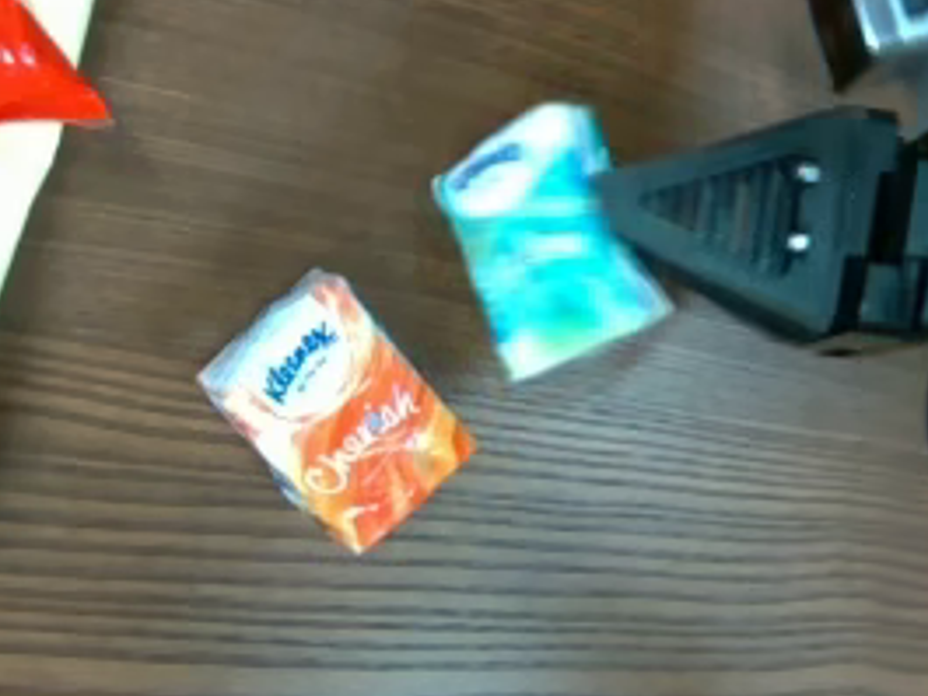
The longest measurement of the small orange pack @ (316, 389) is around 74 millimetres.
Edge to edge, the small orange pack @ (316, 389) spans 51 millimetres.
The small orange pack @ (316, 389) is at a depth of 329 millimetres.
